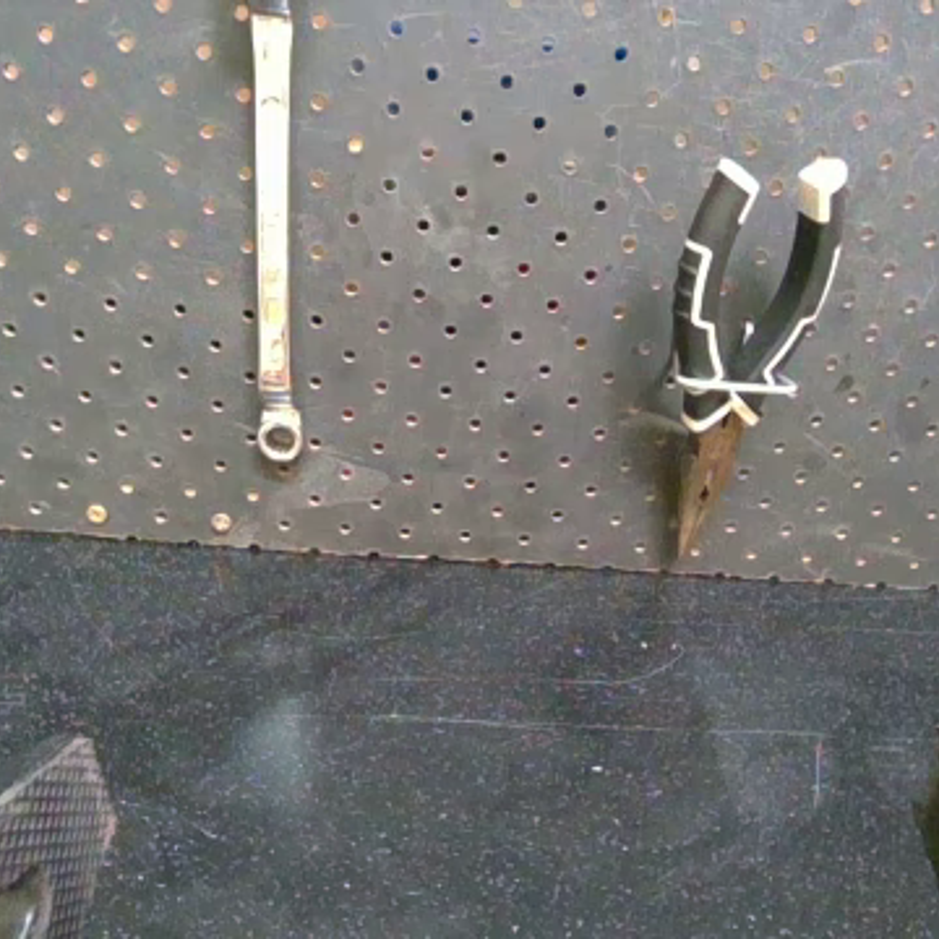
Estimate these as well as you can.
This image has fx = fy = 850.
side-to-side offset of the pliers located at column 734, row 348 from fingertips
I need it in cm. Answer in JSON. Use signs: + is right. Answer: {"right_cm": 8.0}
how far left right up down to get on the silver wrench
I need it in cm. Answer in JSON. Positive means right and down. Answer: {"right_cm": -9.0, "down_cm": -7.7}
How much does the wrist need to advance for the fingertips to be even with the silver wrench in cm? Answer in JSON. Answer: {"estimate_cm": 23.9}
